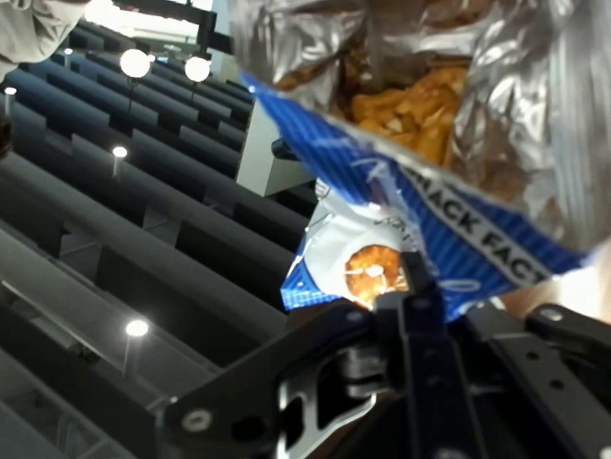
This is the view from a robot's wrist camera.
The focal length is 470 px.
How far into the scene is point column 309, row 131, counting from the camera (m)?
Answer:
0.131 m
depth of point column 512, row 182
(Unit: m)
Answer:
0.118 m
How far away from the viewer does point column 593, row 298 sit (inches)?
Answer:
30.4 in
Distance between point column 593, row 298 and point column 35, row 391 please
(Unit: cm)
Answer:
288.7 cm
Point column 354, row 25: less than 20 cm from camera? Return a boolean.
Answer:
true
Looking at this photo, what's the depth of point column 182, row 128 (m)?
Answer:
5.029 m
